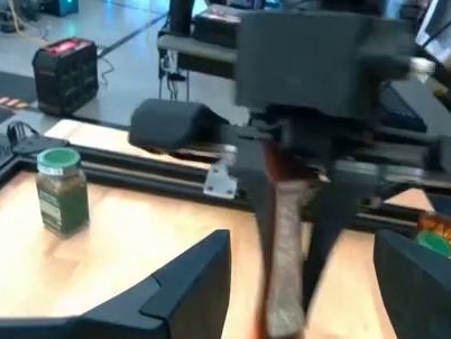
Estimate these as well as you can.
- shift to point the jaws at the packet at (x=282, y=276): 0 cm left; 3 cm down
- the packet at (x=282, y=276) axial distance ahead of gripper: 3 cm
